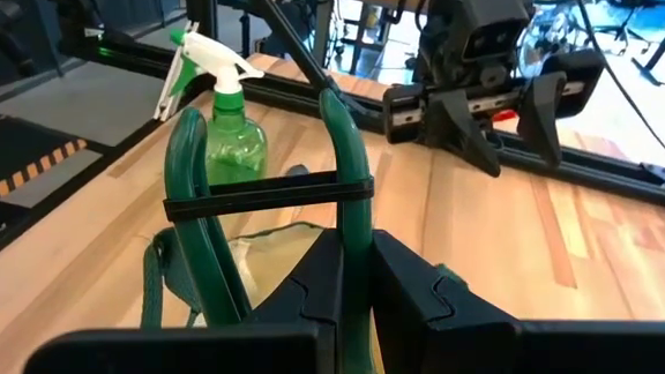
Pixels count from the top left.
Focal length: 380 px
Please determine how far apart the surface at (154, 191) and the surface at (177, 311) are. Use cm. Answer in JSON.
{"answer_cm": 16.0}
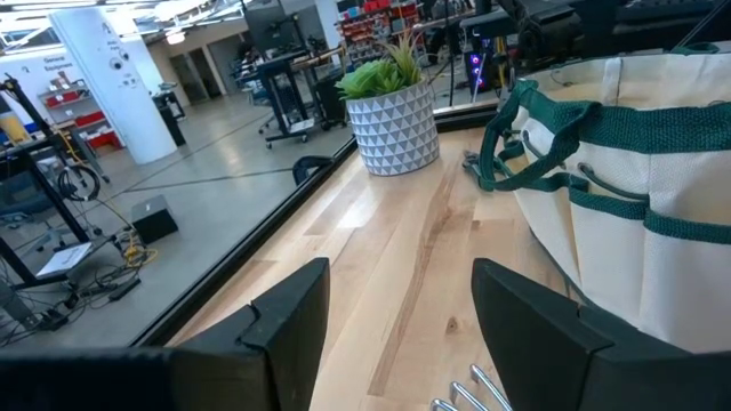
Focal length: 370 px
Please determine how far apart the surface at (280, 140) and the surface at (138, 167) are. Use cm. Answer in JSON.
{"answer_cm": 219.8}
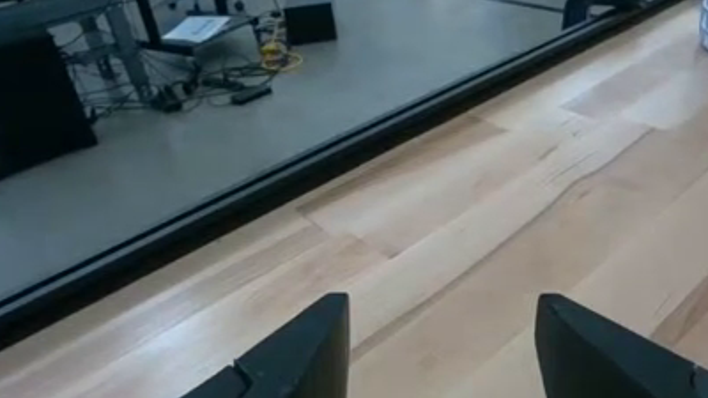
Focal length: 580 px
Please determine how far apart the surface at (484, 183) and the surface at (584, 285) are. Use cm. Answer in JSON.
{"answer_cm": 11.1}
